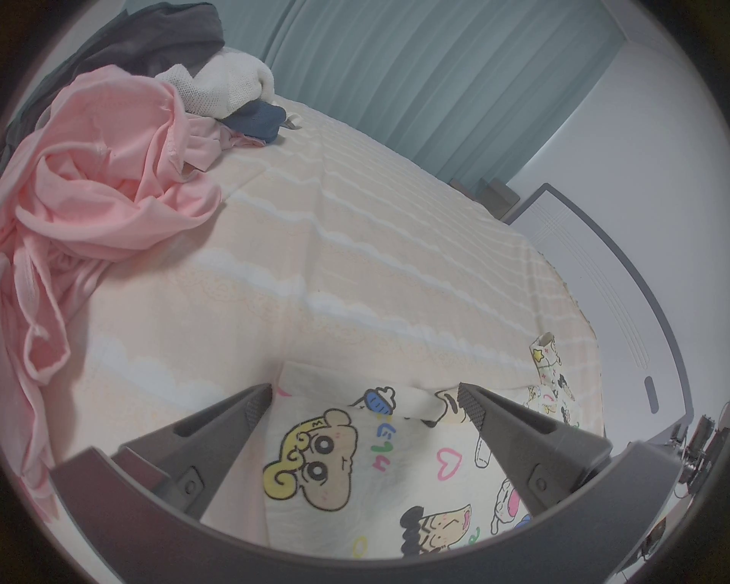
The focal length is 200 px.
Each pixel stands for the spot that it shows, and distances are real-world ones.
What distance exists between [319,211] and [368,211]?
0.079m

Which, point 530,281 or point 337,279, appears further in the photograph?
point 530,281

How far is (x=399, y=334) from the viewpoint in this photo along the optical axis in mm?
146

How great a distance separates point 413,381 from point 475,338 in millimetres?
117

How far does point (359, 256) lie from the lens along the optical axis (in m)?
0.179

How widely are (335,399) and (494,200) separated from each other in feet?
5.186

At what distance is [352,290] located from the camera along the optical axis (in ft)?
0.491

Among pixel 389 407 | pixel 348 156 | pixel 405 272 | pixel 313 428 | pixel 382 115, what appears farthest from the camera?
pixel 382 115

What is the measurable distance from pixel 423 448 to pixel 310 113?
90.6 centimetres

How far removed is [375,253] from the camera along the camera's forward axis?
19.5cm

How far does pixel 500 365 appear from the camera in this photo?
19.7 centimetres

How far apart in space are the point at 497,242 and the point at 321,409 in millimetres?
746

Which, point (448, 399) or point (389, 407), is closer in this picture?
point (389, 407)

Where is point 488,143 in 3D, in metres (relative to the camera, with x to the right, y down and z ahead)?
(0.847, -1.016, 1.001)

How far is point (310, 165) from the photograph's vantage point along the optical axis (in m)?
0.248

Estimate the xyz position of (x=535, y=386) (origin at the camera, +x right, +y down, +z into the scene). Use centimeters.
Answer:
(25.6, 14.1, 21.8)

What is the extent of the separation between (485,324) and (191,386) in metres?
0.289

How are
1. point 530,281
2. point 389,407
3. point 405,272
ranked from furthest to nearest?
point 530,281 > point 405,272 > point 389,407

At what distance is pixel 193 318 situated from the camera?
0.269 feet

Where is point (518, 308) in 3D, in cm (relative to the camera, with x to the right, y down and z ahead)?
(33.0, 3.6, 35.6)

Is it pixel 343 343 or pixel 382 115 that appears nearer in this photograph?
pixel 343 343

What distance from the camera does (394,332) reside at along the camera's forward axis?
145 millimetres

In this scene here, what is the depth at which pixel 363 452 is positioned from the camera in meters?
0.085
